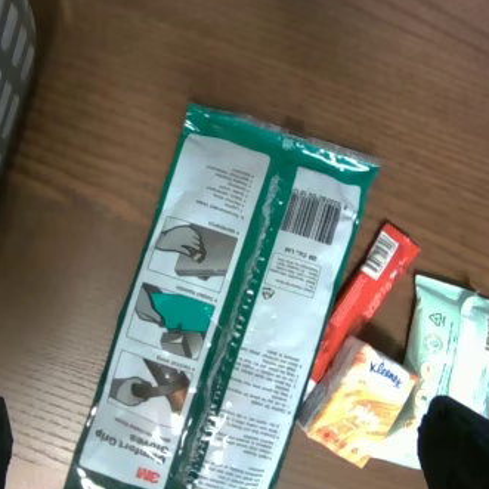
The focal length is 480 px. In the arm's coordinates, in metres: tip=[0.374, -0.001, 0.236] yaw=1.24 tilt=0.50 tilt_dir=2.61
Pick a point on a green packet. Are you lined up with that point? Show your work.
Green packet: at (260, 209)
Where the gripper would land: (175, 313)
Error right in the image ~ 0.057 m
Error up in the image ~ 0.070 m
Image right, in the arm's axes = (cos(yaw), sin(yaw)) = (cos(1.24), sin(1.24)) = (0.325, 0.946)
Image up, in the arm's axes = (-sin(yaw), cos(yaw)) = (-0.946, 0.325)
Move = error right * image right + error up * image up = 0.057 * (0.325, 0.946) + 0.070 * (-0.946, 0.325) = (-0.048, 0.077) m
New position = tip + move = (0.374, -0.001) + (-0.048, 0.077) = (0.326, 0.076) m
Length of the move = sqrt((-0.048)**2 + 0.077**2) = 0.091 m
Lined up (within 0.02 m)? 0.091 >= 0.02, so no
